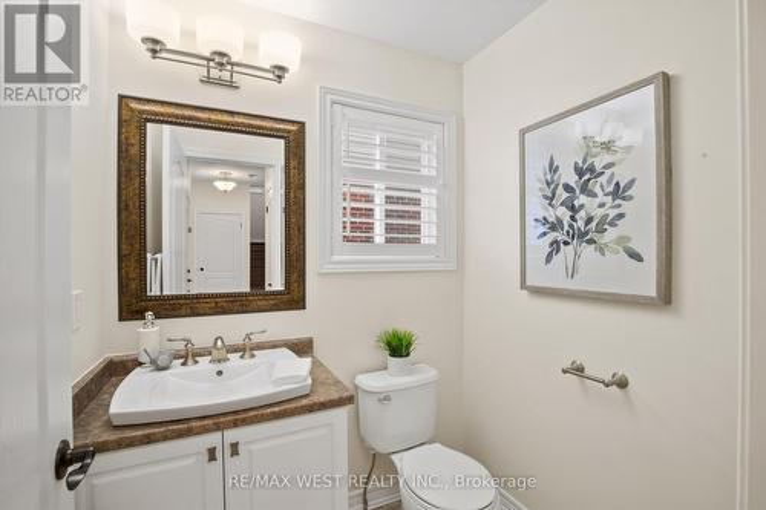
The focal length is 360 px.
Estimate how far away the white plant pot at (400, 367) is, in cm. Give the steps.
Opposite edges: (386, 366), (411, 366)
True span: about 12.5 cm
Span in pixels = 411 - 386 = 25 px
Depth = focal length * true span / span in pixels = 360 * 12.5 / 25 = 180.0 cm
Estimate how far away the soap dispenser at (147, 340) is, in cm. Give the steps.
Opposite edges: (147, 311), (148, 363)
True span: about 20.9 cm
Span in pixels = sqrt((148 - 147)^2 + (363 - 311)^2) = 52 px
Depth = focal length * true span / span in pixels = 360 * 20.9 / 52 = 144.7 cm
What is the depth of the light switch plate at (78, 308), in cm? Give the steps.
Opposite edges: (77, 289), (77, 331)
True span: about 13.6 cm
Span in pixels = 331 - 289 = 42 px
Depth = focal length * true span / span in pixels = 360 * 13.6 / 42 = 116.6 cm
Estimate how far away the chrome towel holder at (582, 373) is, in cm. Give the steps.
Opposite edges: (561, 367), (629, 385)
True span: about 26.1 cm
Span in pixels = sqrt((629 - 561)^2 + (385 - 367)^2) = 70 px
Depth = focal length * true span / span in pixels = 360 * 26.1 / 70 = 134.2 cm
